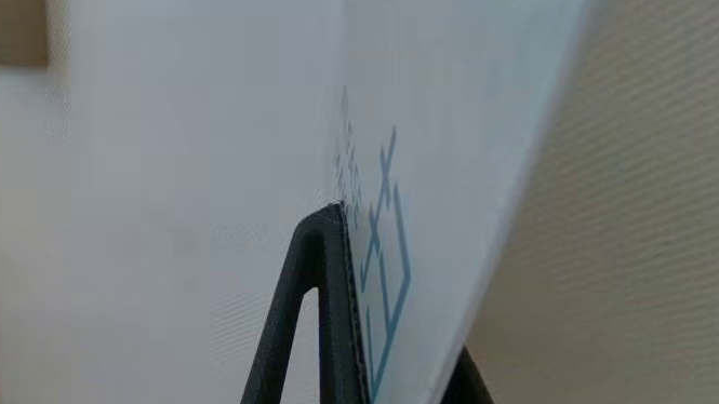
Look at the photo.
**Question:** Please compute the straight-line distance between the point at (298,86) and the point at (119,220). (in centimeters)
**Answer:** 10.2 cm

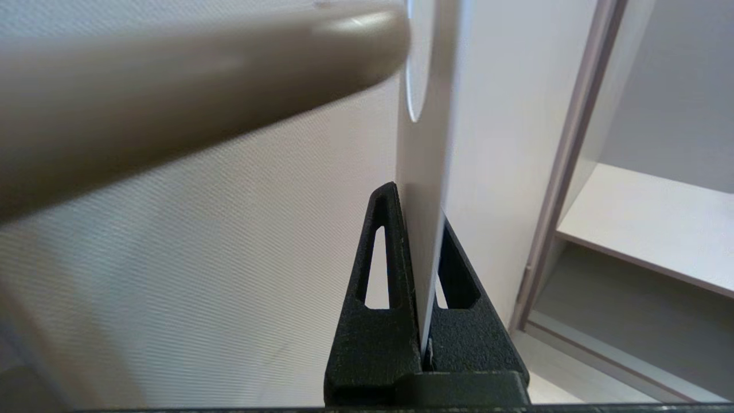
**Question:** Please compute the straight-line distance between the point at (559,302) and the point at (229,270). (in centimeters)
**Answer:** 119.2 cm

